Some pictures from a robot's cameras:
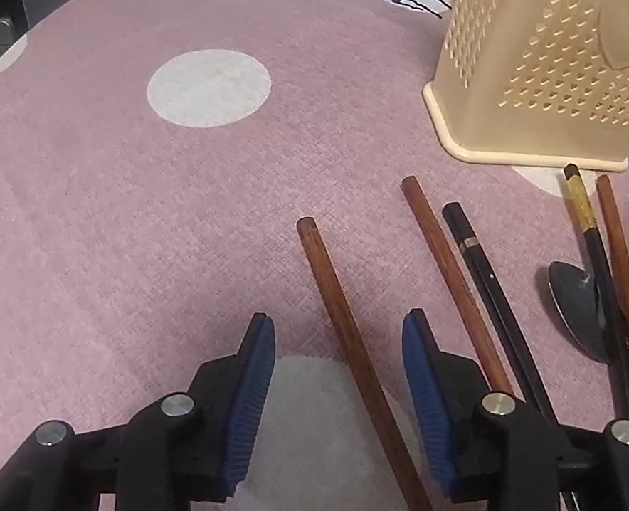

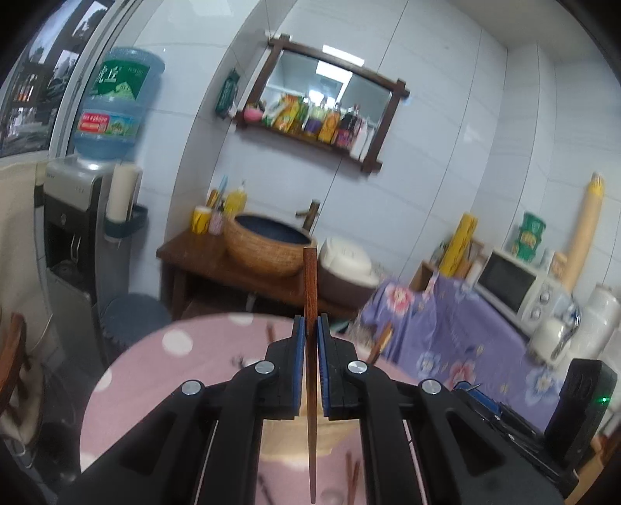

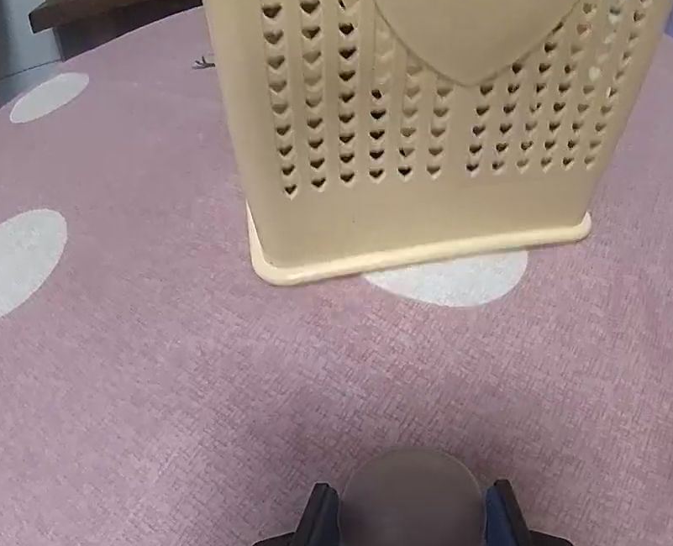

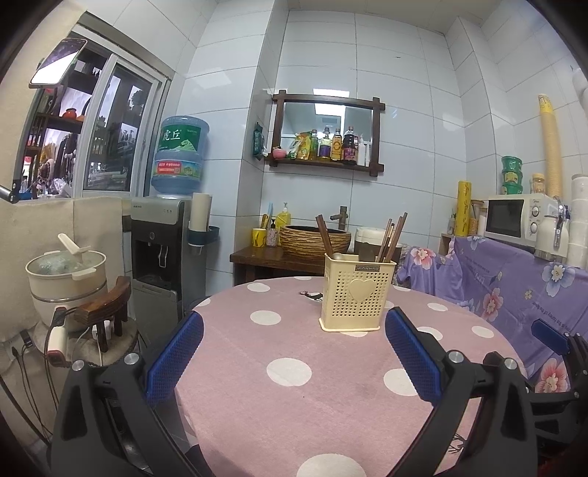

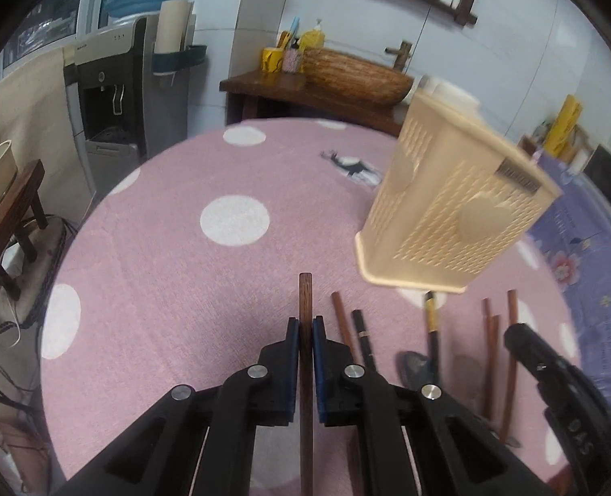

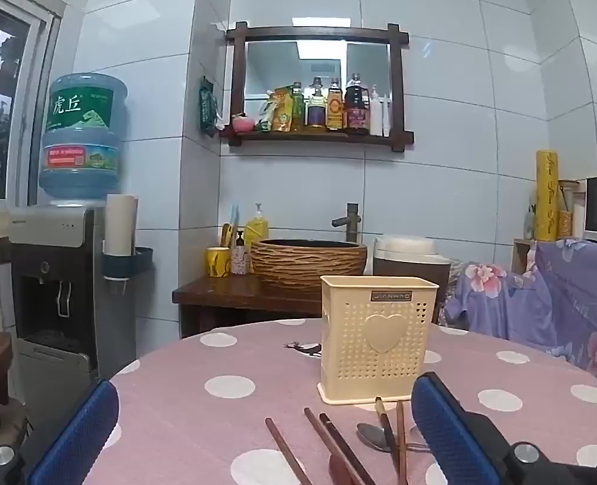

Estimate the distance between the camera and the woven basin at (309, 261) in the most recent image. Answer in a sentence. The camera sees the woven basin at (309, 261) in the most recent image at a depth of 103.4 centimeters.
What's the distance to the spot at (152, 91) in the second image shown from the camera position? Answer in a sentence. From the lens, the spot at (152, 91) in the second image shown is about 52.8 centimeters away.
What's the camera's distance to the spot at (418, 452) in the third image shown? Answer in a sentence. The range from the camera to the spot at (418, 452) in the third image shown is 12.4 centimeters.
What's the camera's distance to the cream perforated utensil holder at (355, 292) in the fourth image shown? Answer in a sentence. In camera coordinates, the cream perforated utensil holder at (355, 292) in the fourth image shown has a depth of 42.5 centimeters.
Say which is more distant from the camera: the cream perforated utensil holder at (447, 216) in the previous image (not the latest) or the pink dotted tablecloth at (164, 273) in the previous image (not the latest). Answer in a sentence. Depth comparison of the cream perforated utensil holder at (447, 216) in the previous image (not the latest) and the pink dotted tablecloth at (164, 273) in the previous image (not the latest): the farther is the pink dotted tablecloth.
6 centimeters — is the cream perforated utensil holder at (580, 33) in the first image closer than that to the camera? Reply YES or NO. NO
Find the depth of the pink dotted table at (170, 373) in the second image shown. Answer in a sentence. By my estimate, the pink dotted table at (170, 373) in the second image shown is 34.8 centimeters from the camera.
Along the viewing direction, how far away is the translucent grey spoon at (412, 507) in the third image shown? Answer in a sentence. By my estimate, the translucent grey spoon at (412, 507) in the third image shown is 11.2 centimeters from the camera.
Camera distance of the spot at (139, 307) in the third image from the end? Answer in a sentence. The camera's distance to the spot at (139, 307) in the third image from the end comes out to 94.2 centimeters.
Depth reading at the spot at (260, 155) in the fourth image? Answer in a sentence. By my estimate, the spot at (260, 155) in the fourth image is 117.8 centimeters from the camera.
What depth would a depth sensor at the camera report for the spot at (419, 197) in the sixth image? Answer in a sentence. The z-distance from the camera to the spot at (419, 197) in the sixth image is 141.9 centimeters.
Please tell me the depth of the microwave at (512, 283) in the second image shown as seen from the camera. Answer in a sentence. Relative to the camera, the microwave at (512, 283) in the second image shown sits at a depth of 75.9 centimeters.
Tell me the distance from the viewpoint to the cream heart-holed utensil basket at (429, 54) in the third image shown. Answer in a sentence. The cream heart-holed utensil basket at (429, 54) in the third image shown appears at a camera distance of 12.3 centimeters.
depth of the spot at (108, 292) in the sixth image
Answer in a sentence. The camera depth at the spot at (108, 292) in the sixth image is 94.2 centimeters.
